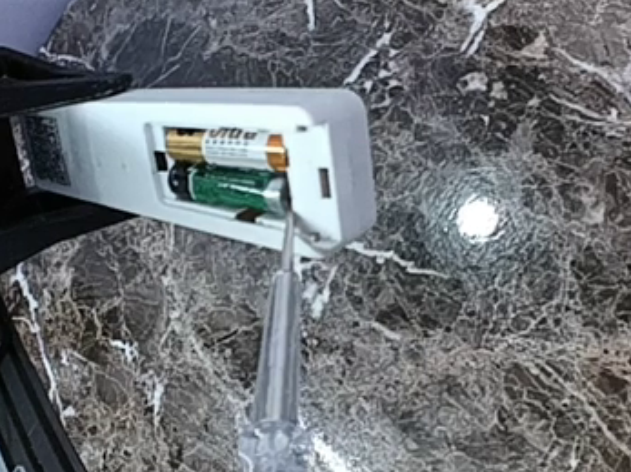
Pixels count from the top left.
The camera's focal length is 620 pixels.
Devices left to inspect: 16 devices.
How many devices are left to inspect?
There are 16 devices left to inspect.
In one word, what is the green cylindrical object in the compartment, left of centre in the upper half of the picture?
Battery
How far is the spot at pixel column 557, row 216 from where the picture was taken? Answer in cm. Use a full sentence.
From where the picture was taken, the spot at pixel column 557, row 216 is about 25.8 cm away.
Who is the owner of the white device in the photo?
The photo cannot show that
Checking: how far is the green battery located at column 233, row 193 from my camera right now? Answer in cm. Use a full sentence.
In this image, the depth of the green battery located at column 233, row 193 is roughly 14.9 cm.
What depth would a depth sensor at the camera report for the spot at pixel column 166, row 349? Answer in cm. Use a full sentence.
The range from the camera to the spot at pixel column 166, row 349 is 36.8 cm.
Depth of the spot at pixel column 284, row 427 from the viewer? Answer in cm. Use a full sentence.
The camera sees the spot at pixel column 284, row 427 at a depth of 9.9 cm.
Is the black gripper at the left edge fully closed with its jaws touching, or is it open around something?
Open around a held object
